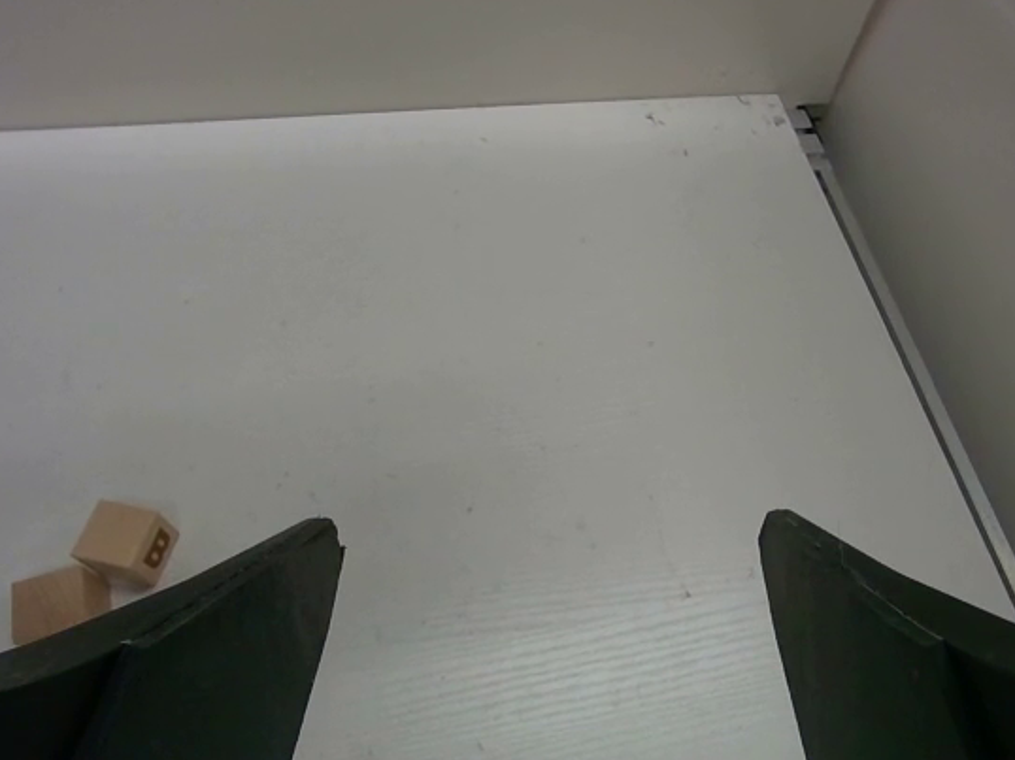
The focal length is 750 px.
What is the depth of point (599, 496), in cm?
41.3
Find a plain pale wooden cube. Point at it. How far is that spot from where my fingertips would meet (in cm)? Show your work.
Where the fingertips would meet: at (549, 530), depth ≈ 14.9 cm
Plain pale wooden cube: at (125, 542), depth ≈ 34.9 cm
Forward = object depth − fingertip depth = 34.9 − 14.9 = 20.0 cm
Right of the fingertips ≈ -20.7 cm
Down from the fingertips ≈ 3.2 cm
Total distance = √(forward² + right² + down²) = √(20.0² + (-20.7)² + 3.2²) = 29.0 cm
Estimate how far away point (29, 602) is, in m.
0.33
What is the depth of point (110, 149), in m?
0.50
